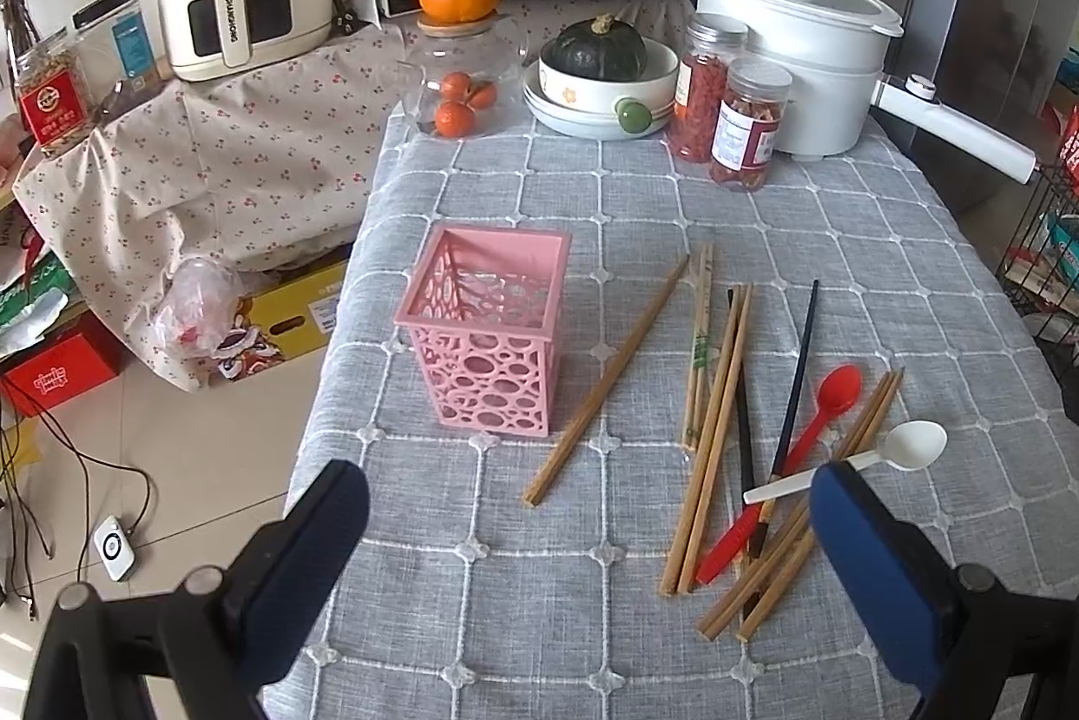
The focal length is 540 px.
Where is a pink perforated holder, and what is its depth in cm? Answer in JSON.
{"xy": [490, 328], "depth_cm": 24.1}
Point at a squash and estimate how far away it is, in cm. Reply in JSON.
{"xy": [598, 74], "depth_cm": 49.5}
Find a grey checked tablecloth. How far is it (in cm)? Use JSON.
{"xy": [575, 648], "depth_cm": 22.7}
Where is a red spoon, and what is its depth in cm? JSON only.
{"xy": [793, 455], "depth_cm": 29.7}
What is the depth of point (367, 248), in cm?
42.1
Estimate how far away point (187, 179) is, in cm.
49.6
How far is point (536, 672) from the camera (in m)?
0.216
